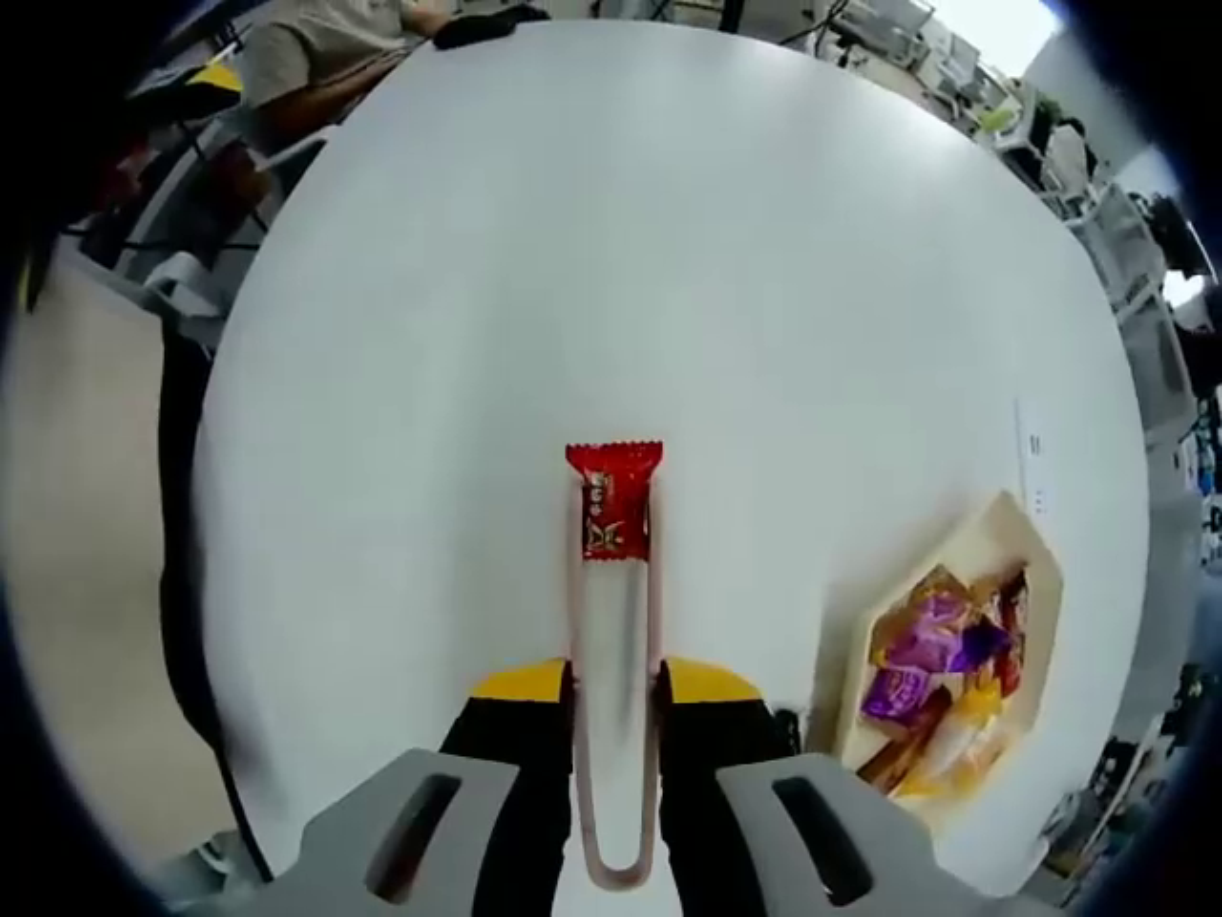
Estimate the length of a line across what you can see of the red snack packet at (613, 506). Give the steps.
Physical size ~ 3.6 cm
Opposite edges: (613, 444), (613, 558)
Size in pixels = 558 - 444 = 114 px
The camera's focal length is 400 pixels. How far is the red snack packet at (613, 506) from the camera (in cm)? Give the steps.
Distance from the camera = focal length * physical size / size in pixels = 400 * 3.6 / 114 = 12.6 cm
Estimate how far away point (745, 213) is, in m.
0.186
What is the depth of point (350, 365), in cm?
16.7
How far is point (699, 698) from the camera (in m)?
0.080
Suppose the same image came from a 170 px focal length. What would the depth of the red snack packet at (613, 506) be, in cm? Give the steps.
Distance from the camera = focal length * physical size / size in pixels = 170 * 3.6 / 114 = 5.4 cm
